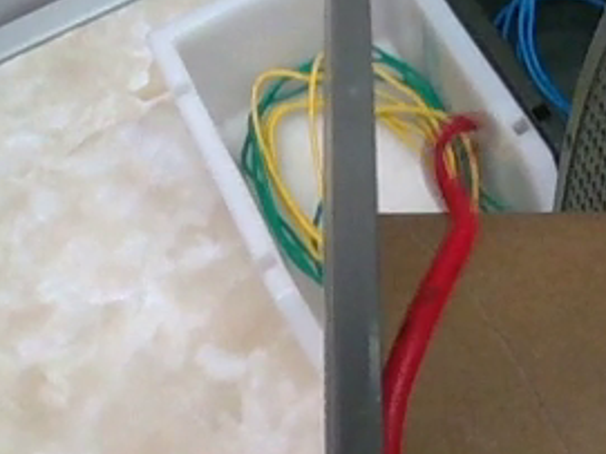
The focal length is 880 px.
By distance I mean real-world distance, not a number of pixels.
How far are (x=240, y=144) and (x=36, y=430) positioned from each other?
0.167 metres

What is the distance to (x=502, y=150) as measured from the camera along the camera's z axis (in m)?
0.361

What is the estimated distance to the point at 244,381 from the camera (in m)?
0.410

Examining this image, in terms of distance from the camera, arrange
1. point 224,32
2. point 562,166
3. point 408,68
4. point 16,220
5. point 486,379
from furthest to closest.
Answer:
point 16,220 → point 408,68 → point 224,32 → point 562,166 → point 486,379

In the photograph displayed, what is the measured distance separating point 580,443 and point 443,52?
286 mm

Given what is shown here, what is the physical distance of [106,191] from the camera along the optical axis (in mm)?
461

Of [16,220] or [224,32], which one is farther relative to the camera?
[16,220]

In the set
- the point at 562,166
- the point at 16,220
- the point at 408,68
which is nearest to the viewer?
the point at 562,166

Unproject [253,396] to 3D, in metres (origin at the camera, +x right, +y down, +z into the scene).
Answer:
(-0.022, 0.079, 0.407)

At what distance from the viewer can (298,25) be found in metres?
0.418

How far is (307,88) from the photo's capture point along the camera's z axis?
1.471 feet

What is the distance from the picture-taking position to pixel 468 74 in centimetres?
35.9

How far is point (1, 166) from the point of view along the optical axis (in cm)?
47.8

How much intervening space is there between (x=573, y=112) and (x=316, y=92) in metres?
0.255

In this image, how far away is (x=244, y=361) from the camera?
414 millimetres

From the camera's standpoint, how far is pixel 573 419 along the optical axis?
0.358 ft

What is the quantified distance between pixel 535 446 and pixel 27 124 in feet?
1.391

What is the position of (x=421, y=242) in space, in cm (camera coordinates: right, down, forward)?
(1.8, 0.2, 13.2)

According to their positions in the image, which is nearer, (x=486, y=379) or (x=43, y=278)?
(x=486, y=379)

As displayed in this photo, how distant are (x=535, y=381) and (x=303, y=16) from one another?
0.326 metres

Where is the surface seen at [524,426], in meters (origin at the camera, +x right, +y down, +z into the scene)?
(0.028, 0.025, 0.109)

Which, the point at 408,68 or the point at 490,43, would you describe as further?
the point at 408,68

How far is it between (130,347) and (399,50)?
196 mm
